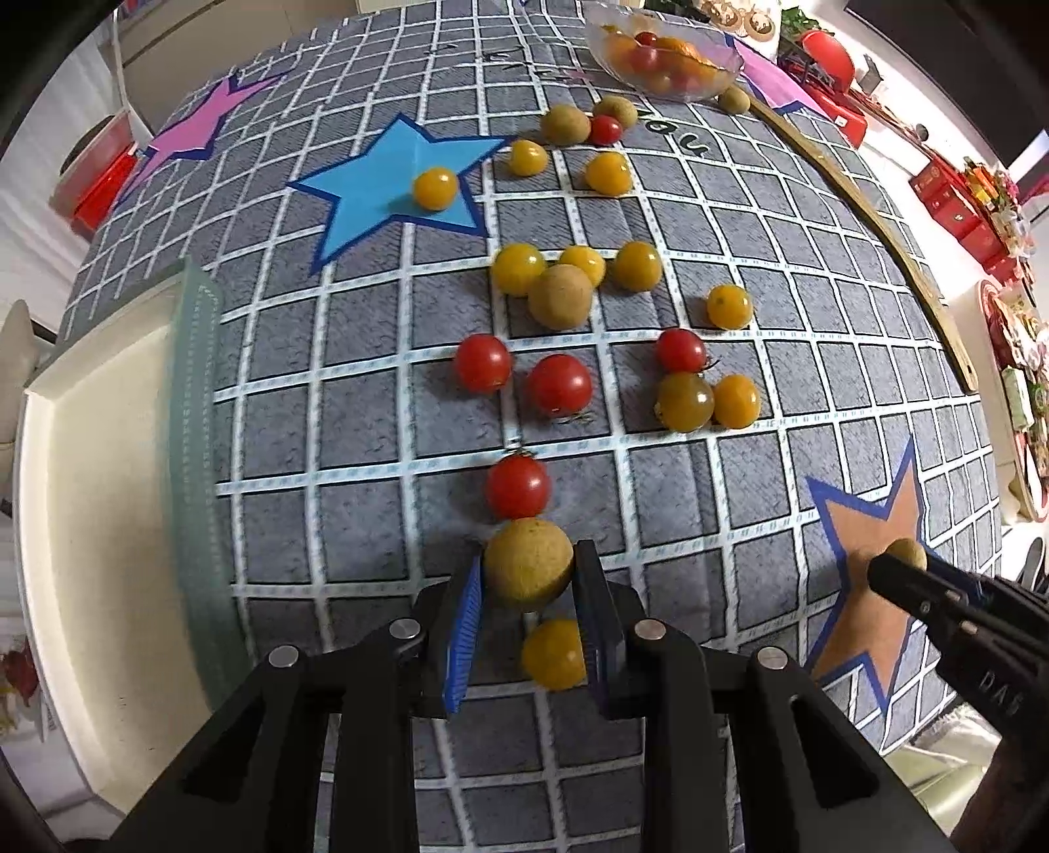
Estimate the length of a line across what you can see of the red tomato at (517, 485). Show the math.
Physical size ≈ 2.2 cm
Edge pixels: (485, 490), (551, 481)
Size in the image = √((551 - 485)² + (490 - 481)²) = 67 px
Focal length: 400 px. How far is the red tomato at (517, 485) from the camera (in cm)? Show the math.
Distance = focal length × physical size / size in the image = 400 × 2.2 / 67 = 13.1 cm
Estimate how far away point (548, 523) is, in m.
0.116
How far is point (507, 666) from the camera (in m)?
0.130
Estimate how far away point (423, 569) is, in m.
0.136
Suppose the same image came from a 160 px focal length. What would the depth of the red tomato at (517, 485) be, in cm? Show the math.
Distance = focal length × physical size / size in the image = 160 × 2.2 / 67 = 5.3 cm
